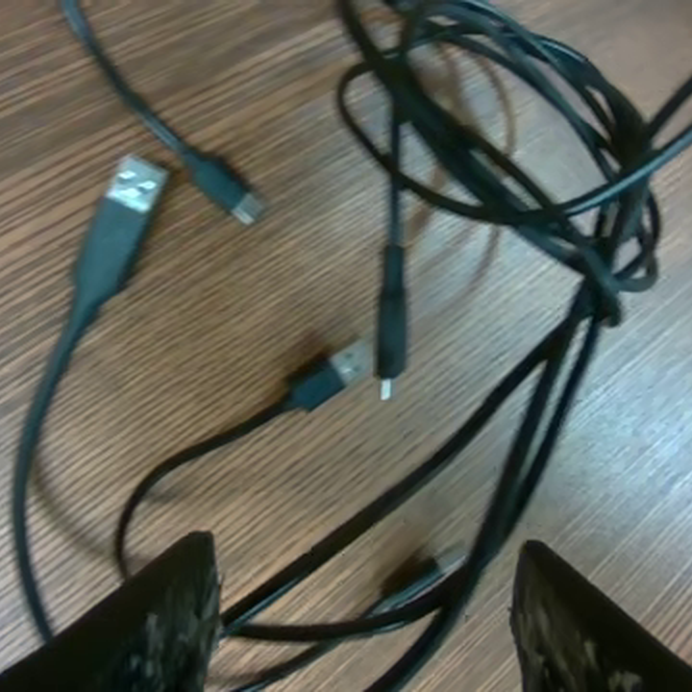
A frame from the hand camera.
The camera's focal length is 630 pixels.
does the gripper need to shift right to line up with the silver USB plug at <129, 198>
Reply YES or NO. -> NO
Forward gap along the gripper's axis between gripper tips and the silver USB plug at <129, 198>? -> 0.106 m
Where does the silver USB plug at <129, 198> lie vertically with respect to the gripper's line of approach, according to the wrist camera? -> Up 0.032 m
